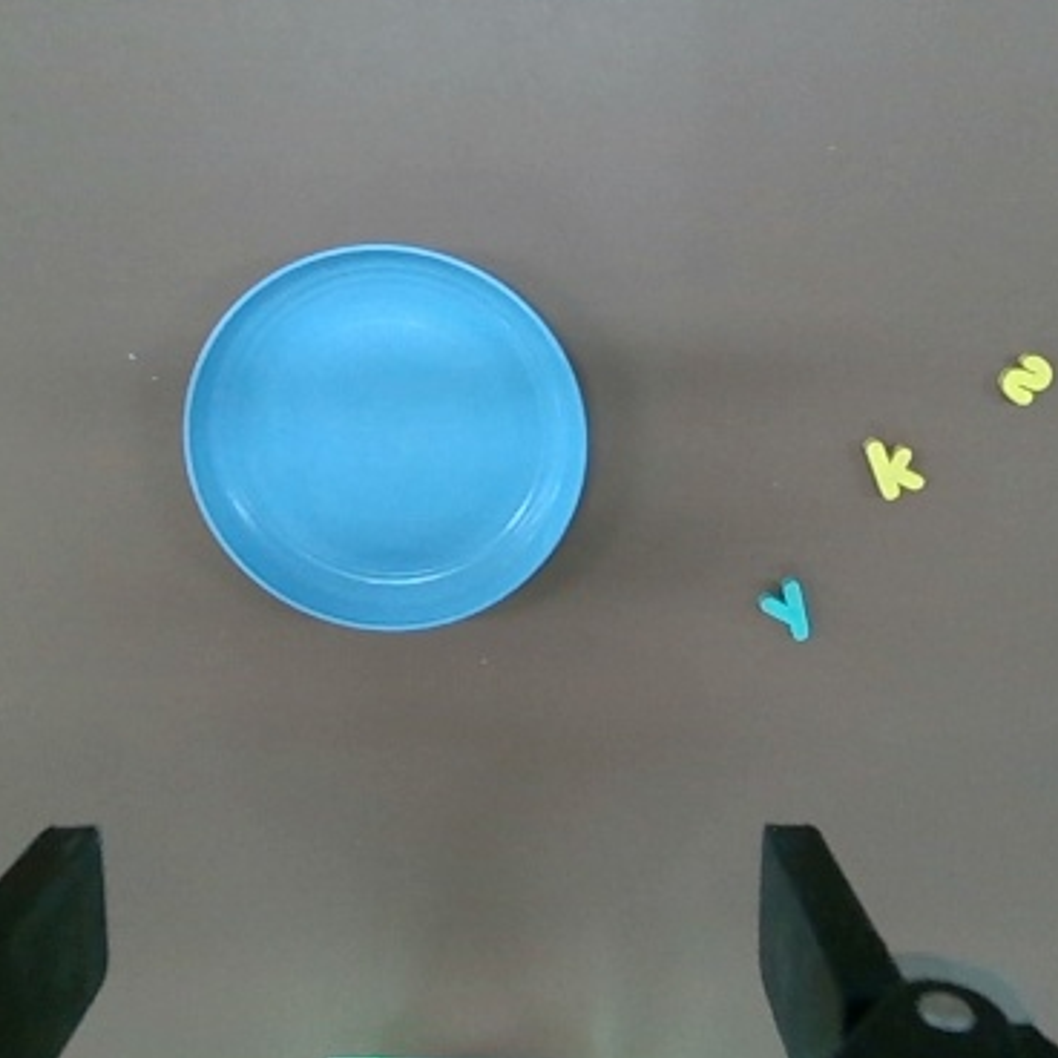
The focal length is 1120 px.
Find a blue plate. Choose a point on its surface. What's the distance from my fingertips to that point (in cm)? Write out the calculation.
Where the fingertips would meet: pixel (436, 850), depth ≈ 16.4 cm
Blue plate: pixel (386, 418), depth ≈ 56.3 cm
Forward = object depth - fingertip depth = 56.3 - 16.4 = 39.9 cm
Right of the fingertips ≈ -5.0 cm
Down from the fingertips ≈ -6.8 cm
Straight-line distance = √(forward² + right² + down²) = √(39.9² + (-5.0)² + (-6.8)²) = 40.8 cm
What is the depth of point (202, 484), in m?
0.554
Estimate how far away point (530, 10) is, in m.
0.519
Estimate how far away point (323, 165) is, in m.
0.538
